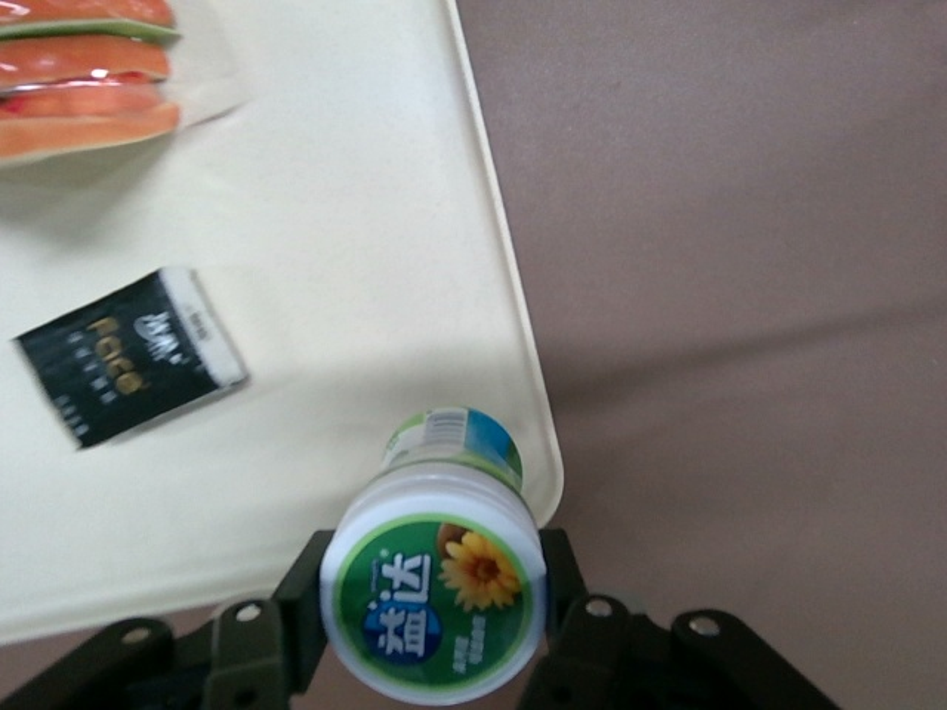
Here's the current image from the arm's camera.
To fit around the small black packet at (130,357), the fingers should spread 7.3 cm.
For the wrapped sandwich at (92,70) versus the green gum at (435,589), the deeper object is the wrapped sandwich.
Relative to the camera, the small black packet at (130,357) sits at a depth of 22.7 cm.
